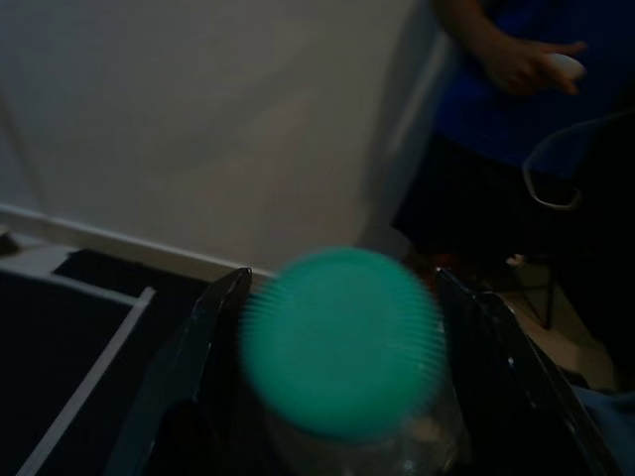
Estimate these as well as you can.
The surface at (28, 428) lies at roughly 941 mm from the camera.
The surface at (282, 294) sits 91 mm from the camera.
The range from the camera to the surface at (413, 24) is 921 mm.
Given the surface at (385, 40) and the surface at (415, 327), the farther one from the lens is the surface at (385, 40).
